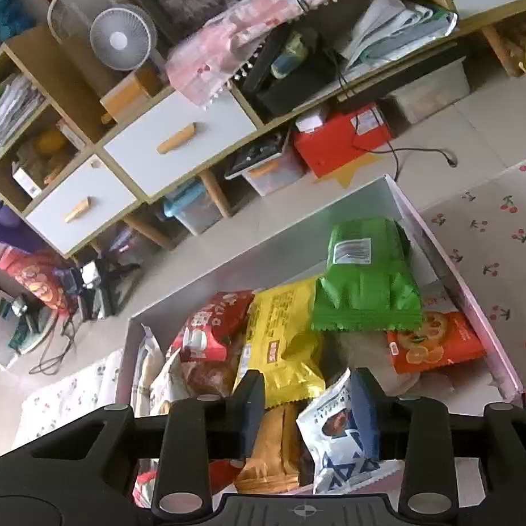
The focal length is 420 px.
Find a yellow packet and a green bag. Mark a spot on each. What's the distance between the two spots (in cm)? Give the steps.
Yellow packet: at (281, 348), depth ≈ 23.6 cm
Green bag: at (366, 289), depth ≈ 21.4 cm
Difference in the image plane ≈ 5.6 cm
Depth difference = 23.6 - 21.4 = 2.2 cm
Distance = sqrt(difference in the image plane^2 + depth difference^2) = sqrt(5.6^2 + 2.2^2) = 6.0 cm
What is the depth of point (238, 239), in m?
1.100
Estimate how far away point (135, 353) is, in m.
0.332
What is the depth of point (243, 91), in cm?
90.7
